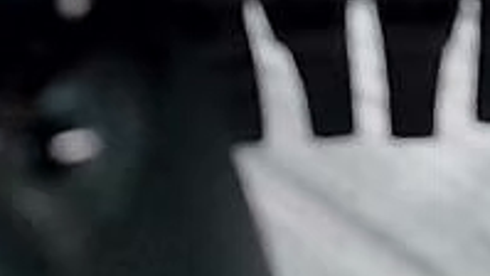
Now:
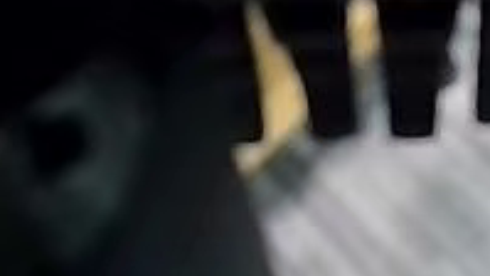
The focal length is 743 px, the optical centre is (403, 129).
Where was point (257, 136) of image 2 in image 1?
on the gripper
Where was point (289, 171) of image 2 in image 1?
hidden
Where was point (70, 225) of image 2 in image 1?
on the gripper
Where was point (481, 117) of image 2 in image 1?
on the gripper
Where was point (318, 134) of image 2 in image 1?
on the gripper
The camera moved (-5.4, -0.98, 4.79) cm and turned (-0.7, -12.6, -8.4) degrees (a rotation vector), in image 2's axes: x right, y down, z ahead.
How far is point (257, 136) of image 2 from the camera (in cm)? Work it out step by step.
Same point in image 1: it moves with the camera, so can't triangulate
Depth by eye ≈ 10.0 cm
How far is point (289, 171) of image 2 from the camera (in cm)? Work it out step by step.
Same point in image 1: hidden, so can't triangulate
Depth by eye ≈ 68.6 cm
